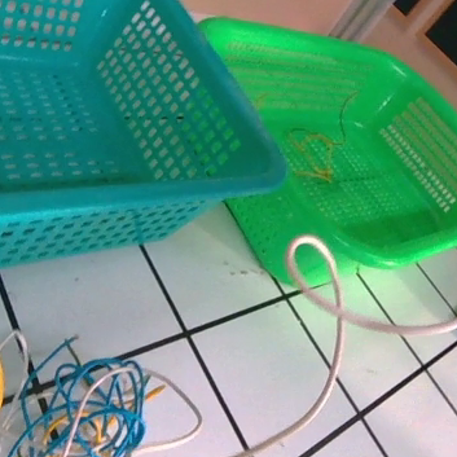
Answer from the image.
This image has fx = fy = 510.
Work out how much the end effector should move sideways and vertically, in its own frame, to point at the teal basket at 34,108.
left: 0.167 metres / down: 0.055 metres
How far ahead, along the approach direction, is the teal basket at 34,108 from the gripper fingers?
0.312 metres
